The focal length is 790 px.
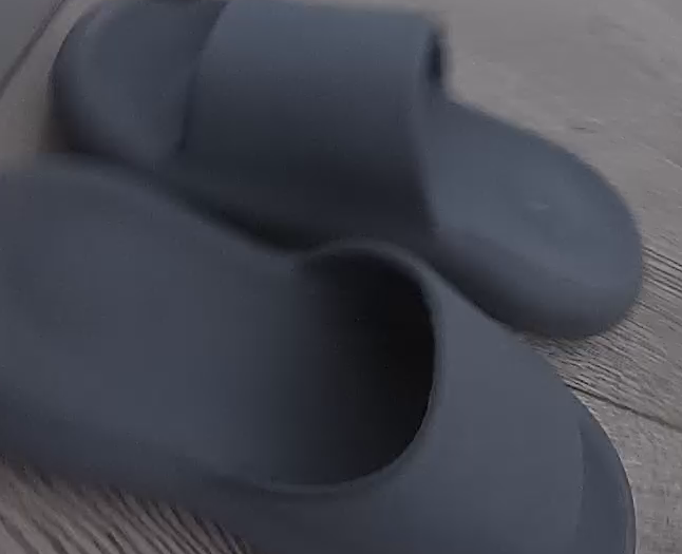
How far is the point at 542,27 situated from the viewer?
0.482m

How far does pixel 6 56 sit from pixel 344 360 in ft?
0.622

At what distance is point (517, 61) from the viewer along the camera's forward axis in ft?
1.470

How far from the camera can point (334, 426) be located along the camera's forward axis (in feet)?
0.829

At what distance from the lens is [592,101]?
464mm

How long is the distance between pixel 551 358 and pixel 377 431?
0.396 ft

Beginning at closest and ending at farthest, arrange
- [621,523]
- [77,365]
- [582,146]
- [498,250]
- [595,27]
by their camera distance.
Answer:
1. [77,365]
2. [621,523]
3. [498,250]
4. [582,146]
5. [595,27]

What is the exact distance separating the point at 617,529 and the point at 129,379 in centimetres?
18.3

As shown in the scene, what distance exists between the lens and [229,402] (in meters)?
0.244

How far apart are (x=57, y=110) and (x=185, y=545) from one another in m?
0.170

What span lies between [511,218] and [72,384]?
0.198 meters

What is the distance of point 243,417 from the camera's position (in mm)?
244

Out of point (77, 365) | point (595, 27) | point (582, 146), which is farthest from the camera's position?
point (595, 27)

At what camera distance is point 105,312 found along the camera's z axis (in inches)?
9.43

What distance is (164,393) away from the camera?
0.237m

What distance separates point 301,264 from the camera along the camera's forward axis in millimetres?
274

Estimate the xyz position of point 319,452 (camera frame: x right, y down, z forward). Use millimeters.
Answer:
(-7, 56, 248)

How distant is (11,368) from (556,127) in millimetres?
327

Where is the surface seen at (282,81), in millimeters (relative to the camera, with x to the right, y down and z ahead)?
(-22, -70, 277)

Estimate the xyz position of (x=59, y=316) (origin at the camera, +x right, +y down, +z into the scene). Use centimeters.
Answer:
(-8.7, 1.0, 23.1)

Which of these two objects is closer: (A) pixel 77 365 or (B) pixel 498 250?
(A) pixel 77 365

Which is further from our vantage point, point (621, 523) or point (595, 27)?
point (595, 27)

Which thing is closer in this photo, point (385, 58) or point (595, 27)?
point (385, 58)
